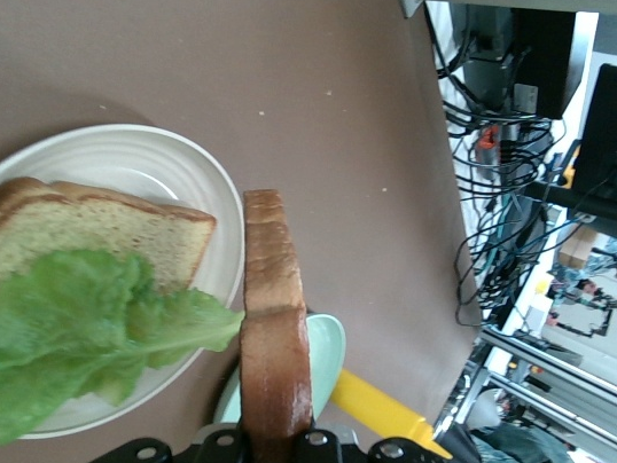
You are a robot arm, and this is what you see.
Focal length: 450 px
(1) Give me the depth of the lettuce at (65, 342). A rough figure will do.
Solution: approximately 9 in
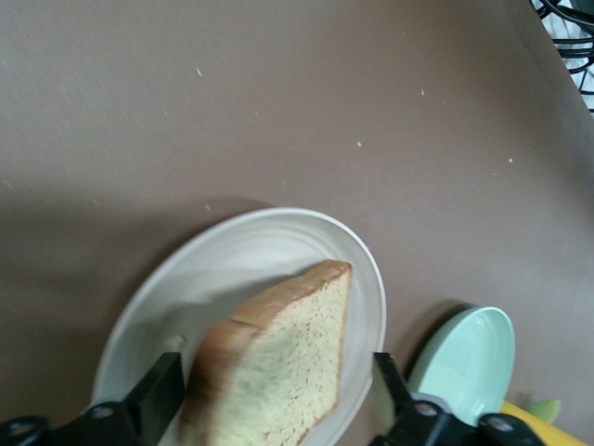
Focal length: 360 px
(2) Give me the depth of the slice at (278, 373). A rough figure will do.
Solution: approximately 7 in
